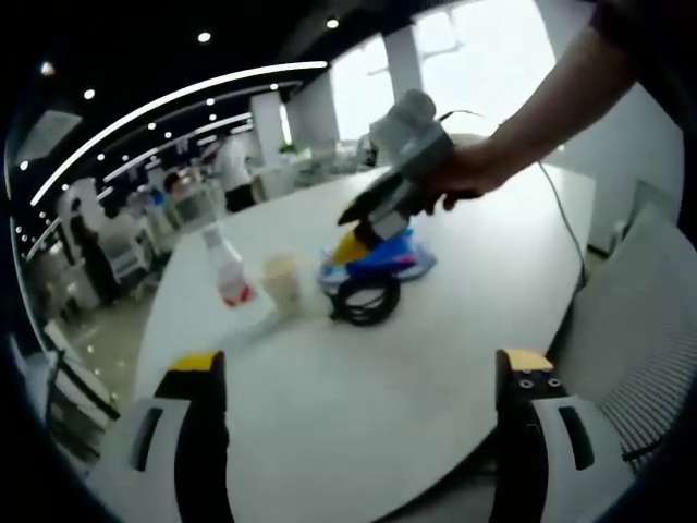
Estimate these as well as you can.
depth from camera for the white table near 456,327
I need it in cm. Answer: Relative to the camera, the white table near 456,327 sits at a depth of 28.3 centimetres.
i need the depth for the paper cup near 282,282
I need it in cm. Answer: The paper cup near 282,282 appears at a camera distance of 31.7 centimetres.
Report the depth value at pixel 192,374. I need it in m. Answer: The camera sees pixel 192,374 at a depth of 0.070 metres.
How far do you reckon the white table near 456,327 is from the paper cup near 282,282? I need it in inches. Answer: The vector from the white table near 456,327 to the paper cup near 282,282 has a length of 9.9 inches.
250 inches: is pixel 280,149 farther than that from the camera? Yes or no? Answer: no
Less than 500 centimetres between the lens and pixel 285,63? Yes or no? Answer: yes
